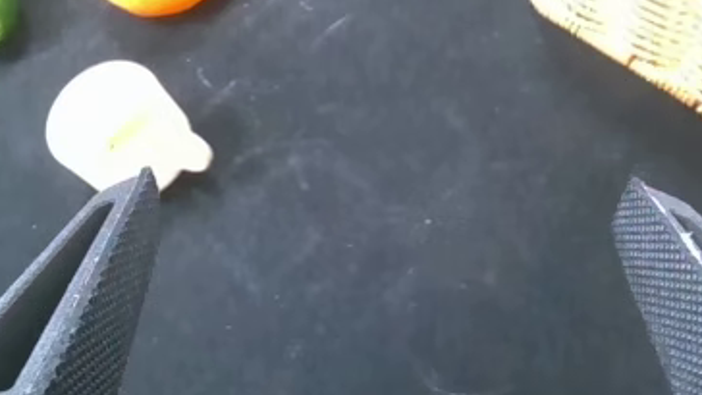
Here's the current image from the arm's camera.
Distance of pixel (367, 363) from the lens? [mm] It's about 245 mm away.
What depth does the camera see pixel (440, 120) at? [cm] I'd say 28.0 cm.
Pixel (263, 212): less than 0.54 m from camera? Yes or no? Yes.
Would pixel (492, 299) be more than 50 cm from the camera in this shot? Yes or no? No.
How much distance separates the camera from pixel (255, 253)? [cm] It's about 27.3 cm away.
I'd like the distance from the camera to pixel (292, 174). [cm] Looks like 28.5 cm.
